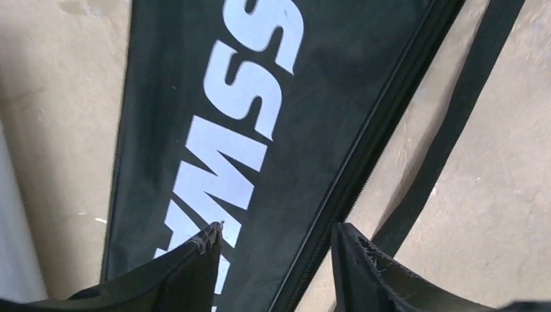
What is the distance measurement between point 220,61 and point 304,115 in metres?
0.058

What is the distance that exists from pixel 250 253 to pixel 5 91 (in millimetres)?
180

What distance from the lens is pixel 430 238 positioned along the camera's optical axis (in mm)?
223

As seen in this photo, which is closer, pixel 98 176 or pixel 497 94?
pixel 497 94

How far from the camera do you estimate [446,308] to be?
68mm

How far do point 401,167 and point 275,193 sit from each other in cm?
8.1

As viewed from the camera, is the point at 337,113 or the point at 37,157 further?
the point at 37,157

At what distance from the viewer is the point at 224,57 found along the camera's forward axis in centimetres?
21.1

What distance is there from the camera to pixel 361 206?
22.3 centimetres

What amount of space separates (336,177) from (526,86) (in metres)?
0.130

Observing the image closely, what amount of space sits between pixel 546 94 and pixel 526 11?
0.167ft

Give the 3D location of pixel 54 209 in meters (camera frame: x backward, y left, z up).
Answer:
(-0.237, 0.144, -0.035)

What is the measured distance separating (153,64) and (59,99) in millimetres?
63

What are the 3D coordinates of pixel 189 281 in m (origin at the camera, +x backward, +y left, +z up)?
(-0.099, 0.024, -0.035)

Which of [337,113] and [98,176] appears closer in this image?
[337,113]

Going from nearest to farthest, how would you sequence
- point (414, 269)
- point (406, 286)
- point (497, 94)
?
1. point (406, 286)
2. point (497, 94)
3. point (414, 269)

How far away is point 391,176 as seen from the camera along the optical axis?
21.9 centimetres

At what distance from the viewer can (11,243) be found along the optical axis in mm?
206

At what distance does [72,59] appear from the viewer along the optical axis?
0.726 ft

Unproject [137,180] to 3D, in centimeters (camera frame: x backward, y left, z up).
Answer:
(-23.0, 8.7, -1.6)

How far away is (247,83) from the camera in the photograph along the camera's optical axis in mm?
212

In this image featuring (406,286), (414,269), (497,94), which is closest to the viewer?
(406,286)

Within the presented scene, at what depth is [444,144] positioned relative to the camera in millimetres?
213
